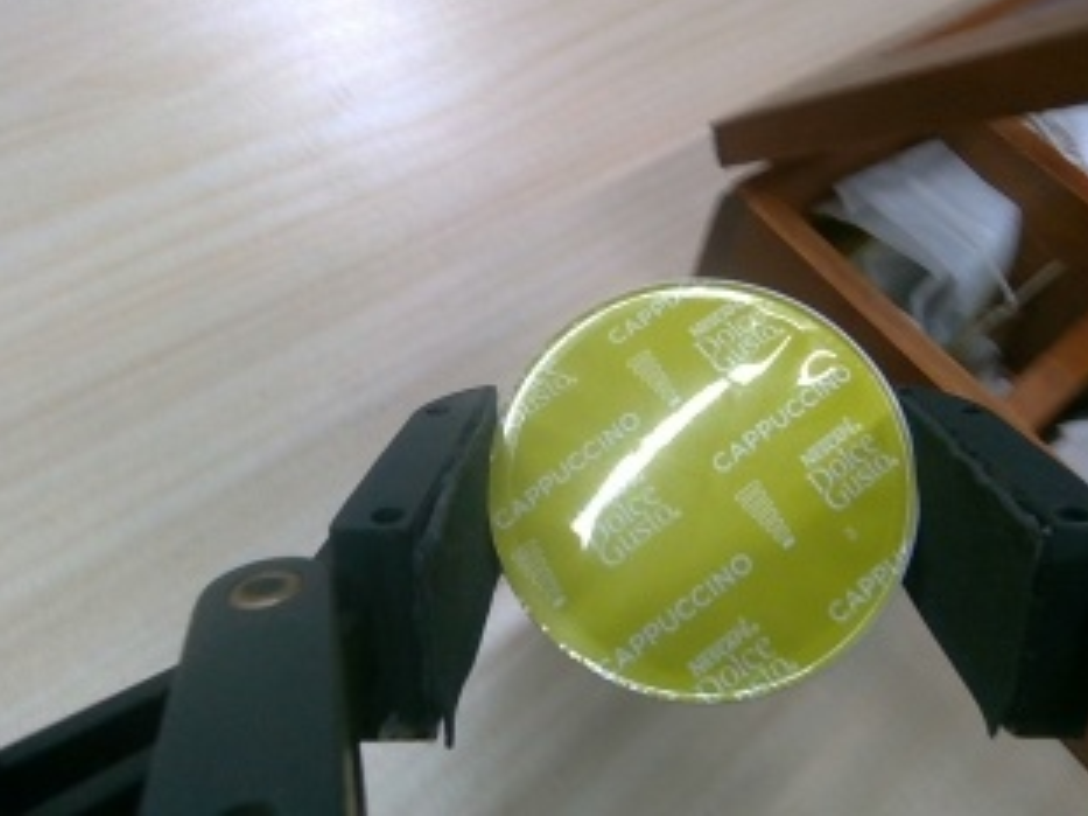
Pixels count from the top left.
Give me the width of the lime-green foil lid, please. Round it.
4 centimetres

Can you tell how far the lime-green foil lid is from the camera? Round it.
8 centimetres

